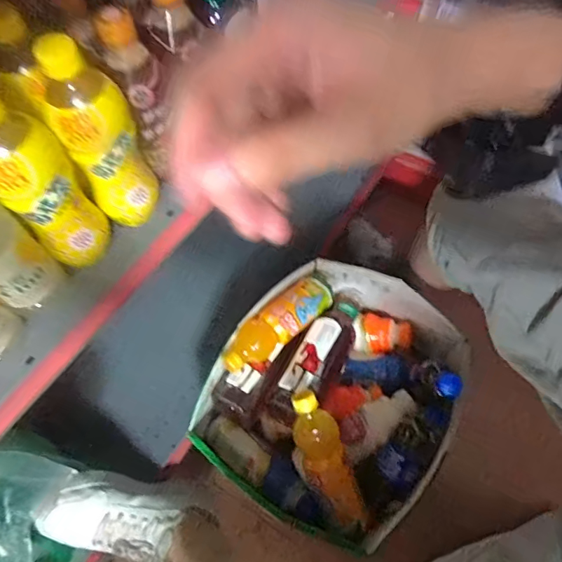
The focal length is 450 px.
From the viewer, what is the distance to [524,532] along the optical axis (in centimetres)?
39.2

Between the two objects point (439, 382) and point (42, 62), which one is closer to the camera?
point (42, 62)

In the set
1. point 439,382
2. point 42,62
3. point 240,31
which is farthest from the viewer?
point 439,382

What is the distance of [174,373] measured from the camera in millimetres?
841

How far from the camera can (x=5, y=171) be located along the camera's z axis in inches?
13.43

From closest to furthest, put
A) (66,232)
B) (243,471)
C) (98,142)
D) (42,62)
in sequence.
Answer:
1. (42,62)
2. (98,142)
3. (66,232)
4. (243,471)

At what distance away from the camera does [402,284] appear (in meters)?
0.73

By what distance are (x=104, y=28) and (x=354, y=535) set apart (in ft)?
2.09

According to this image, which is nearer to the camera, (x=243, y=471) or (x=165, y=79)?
(x=165, y=79)

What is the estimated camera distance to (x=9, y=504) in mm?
514

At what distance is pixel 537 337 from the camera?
0.50 metres

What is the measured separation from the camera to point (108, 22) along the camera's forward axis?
380 millimetres

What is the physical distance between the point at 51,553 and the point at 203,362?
0.36 metres

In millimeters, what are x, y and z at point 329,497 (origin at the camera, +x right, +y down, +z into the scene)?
(62, 277, 577)

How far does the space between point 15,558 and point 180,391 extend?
351mm

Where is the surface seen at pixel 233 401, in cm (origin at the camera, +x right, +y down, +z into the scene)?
(-6.9, 17.6, 65.8)

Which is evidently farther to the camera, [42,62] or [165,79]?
[165,79]

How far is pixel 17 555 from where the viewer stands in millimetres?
530

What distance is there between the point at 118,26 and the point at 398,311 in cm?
57.4

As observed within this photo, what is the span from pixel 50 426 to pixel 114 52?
1.981 ft

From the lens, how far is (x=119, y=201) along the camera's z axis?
463 mm

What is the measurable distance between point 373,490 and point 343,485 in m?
0.08

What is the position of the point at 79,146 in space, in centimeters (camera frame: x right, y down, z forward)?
(-17.1, -11.4, 38.4)
